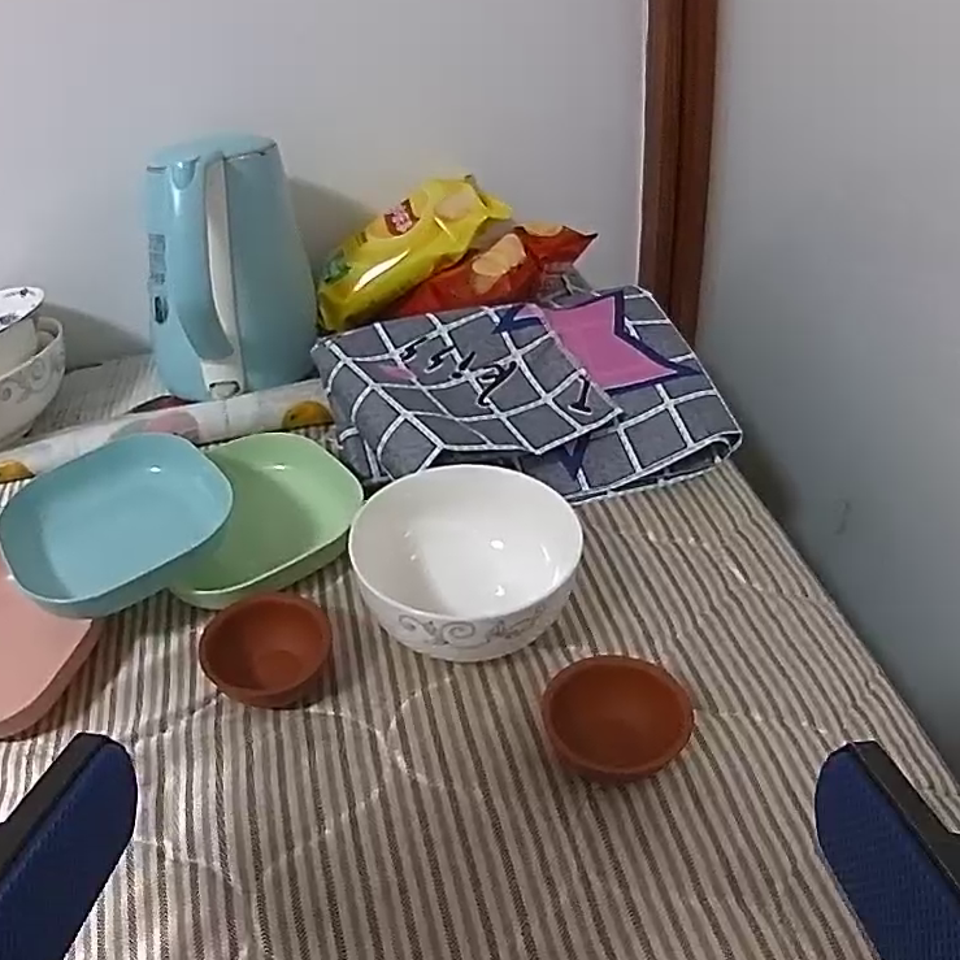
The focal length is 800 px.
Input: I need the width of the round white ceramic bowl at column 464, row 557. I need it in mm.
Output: About 118 mm.
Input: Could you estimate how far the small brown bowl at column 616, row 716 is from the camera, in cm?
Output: 37.9 cm.
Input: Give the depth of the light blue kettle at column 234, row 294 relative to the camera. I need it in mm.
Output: I'd say 568 mm.
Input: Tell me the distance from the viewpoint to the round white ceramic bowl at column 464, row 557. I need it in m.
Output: About 0.458 m from the camera.
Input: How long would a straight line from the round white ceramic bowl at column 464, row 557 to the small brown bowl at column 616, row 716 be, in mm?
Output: roughly 132 mm
